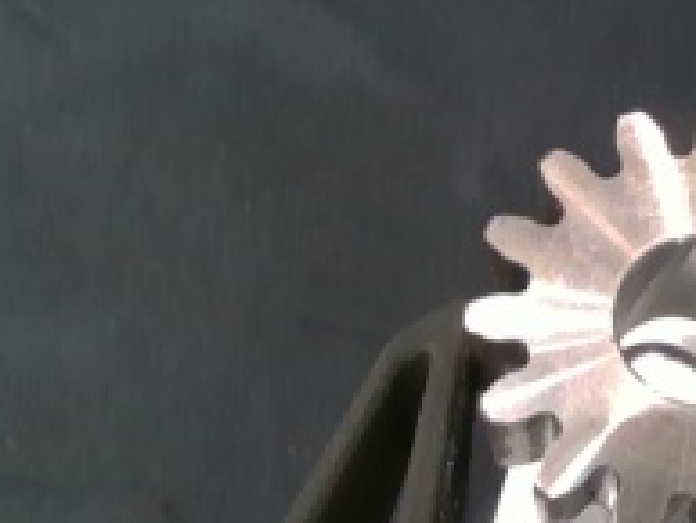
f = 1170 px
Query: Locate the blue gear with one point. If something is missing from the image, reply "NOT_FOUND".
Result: NOT_FOUND
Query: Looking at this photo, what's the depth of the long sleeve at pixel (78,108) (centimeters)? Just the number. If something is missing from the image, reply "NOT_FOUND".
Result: NOT_FOUND
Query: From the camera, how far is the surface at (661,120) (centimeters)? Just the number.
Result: 16.9
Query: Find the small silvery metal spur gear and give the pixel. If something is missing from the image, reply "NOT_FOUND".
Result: (694,358)
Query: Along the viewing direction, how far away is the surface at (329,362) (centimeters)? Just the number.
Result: 16.9
